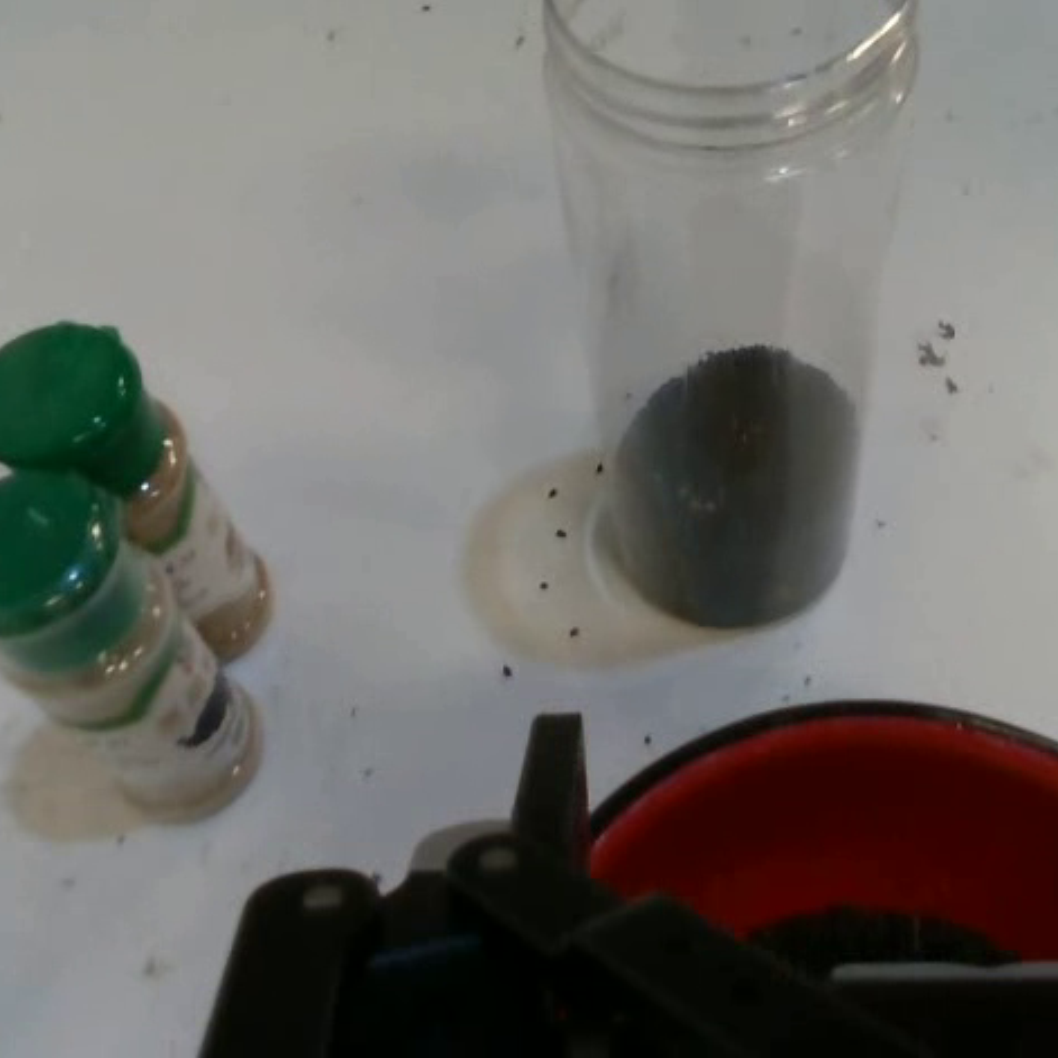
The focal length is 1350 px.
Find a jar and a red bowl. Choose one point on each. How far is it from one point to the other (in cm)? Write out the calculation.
Jar: at (34, 573), depth ≈ 26.5 cm
Red bowl: at (953, 816), depth ≈ 29.2 cm
Gap across the image ≈ 19.2 cm
Depth gap = 29.2 - 26.5 = 2.7 cm
Distance = sqrt(gap across the image^2 + depth gap^2) = sqrt(19.2^2 + 2.7^2) = 19.4 cm
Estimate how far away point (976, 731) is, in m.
0.28
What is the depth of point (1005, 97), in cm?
45.6
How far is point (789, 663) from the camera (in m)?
0.35
